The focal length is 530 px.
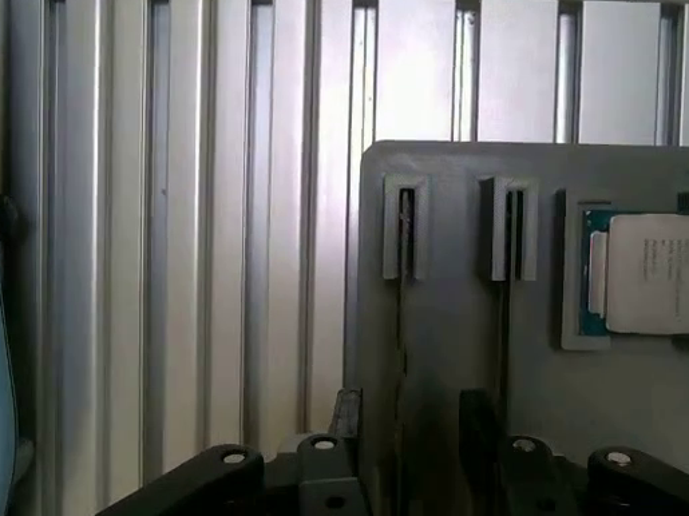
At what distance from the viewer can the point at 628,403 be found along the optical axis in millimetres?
194

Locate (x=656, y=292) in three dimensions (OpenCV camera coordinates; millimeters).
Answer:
(110, 12, 179)

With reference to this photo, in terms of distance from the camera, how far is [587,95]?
19.6 cm

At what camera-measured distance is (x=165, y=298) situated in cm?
21.2

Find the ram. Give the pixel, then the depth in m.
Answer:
(402,318), 0.196 m

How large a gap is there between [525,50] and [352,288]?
114mm

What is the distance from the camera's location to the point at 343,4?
0.658 ft

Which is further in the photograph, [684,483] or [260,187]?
[260,187]

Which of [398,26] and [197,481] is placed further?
[398,26]

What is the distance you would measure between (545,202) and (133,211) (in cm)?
15.8

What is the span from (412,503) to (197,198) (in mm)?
143

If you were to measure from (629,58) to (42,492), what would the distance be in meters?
0.287

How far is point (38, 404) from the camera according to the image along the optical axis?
214 mm

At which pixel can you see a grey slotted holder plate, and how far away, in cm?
(460, 345), 19.7 cm

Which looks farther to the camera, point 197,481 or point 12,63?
point 12,63

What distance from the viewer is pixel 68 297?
21.2 centimetres

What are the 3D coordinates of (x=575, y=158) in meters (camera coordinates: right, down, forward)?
(0.087, -0.037, 0.191)

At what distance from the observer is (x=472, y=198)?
0.635ft

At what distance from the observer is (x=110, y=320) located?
0.695ft

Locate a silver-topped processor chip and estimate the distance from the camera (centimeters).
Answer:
[654, 272], 17.8 centimeters
